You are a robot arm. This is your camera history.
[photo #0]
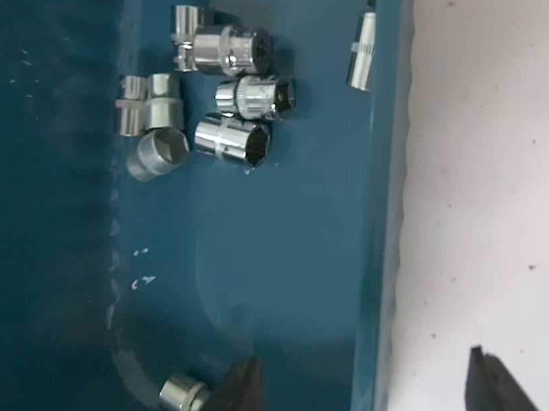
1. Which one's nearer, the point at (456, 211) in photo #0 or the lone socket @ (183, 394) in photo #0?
The point at (456, 211) in photo #0.
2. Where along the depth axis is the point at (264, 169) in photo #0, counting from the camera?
Around 19.8 cm.
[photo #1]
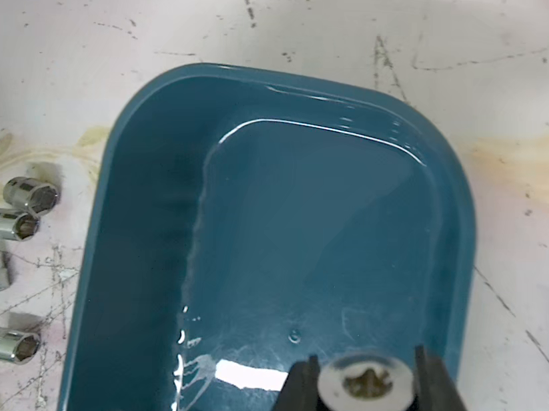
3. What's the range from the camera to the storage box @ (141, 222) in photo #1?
Around 23.8 cm.
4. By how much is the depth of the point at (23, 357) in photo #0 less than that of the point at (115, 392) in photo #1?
3.7 cm.
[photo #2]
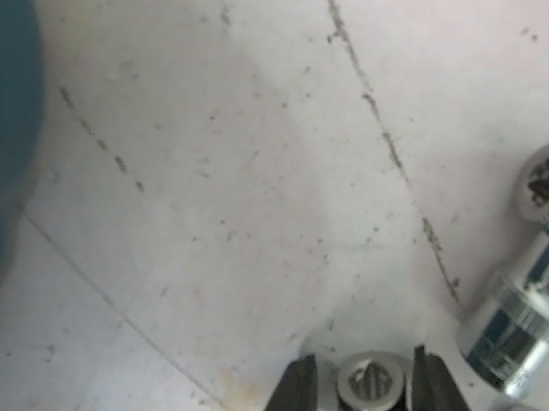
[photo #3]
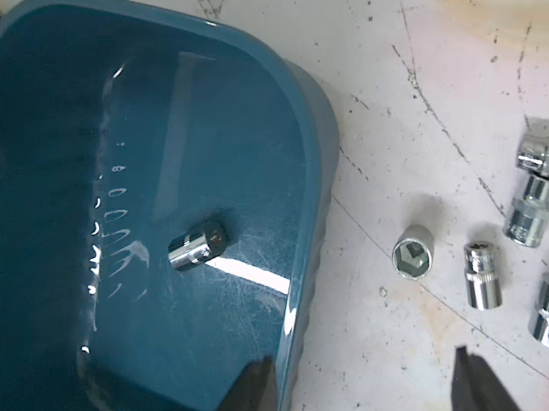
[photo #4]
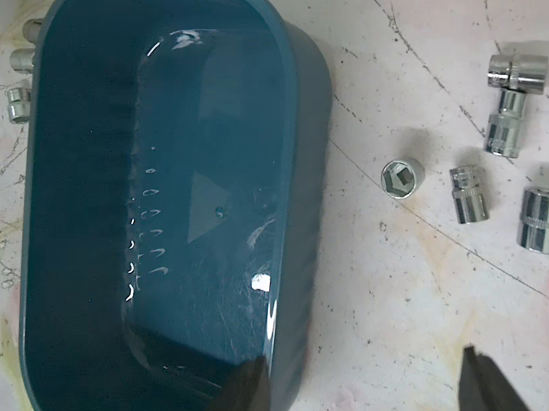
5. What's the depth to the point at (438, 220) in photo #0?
Around 16.3 cm.
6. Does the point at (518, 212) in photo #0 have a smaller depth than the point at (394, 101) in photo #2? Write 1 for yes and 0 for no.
0
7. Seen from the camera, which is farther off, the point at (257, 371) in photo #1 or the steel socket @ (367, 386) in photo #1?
The point at (257, 371) in photo #1.
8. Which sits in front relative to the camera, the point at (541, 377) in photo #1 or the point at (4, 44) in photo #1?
The point at (541, 377) in photo #1.
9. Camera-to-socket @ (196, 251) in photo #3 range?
Around 25.3 cm.
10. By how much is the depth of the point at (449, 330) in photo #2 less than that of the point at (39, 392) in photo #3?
20.7 cm.
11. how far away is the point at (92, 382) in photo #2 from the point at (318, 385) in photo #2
Around 4.7 cm.
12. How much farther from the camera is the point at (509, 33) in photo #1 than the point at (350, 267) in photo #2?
10.2 cm.
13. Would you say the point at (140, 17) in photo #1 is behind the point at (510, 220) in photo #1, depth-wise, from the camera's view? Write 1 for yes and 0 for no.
1
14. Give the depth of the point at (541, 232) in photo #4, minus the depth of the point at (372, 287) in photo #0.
7.8 cm.
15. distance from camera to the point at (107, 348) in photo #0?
Around 24.8 cm.
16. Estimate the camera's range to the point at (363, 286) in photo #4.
Around 25.8 cm.
